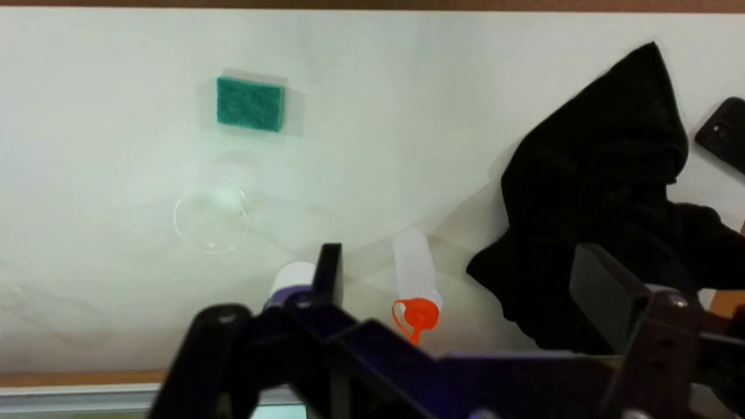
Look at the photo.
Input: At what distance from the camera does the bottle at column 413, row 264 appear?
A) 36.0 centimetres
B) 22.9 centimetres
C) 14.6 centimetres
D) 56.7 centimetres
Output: D
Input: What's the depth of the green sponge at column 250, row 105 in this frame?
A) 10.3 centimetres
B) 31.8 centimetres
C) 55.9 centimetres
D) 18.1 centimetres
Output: C
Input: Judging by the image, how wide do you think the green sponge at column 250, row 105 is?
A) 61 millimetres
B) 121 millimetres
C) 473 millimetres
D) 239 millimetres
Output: A
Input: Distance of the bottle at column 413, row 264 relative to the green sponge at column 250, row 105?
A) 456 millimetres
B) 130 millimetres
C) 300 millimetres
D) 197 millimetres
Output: C
